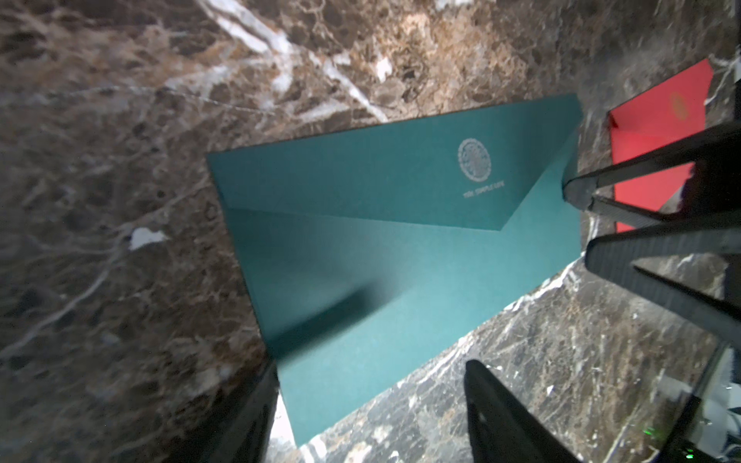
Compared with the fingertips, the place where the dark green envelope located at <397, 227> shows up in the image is higher.
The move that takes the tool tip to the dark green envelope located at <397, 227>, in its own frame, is 1.5cm to the right, 3.5cm up and 4.0cm forward.
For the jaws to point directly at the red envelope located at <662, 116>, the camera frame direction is up.
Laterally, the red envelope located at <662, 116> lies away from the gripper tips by 27.5cm to the right.
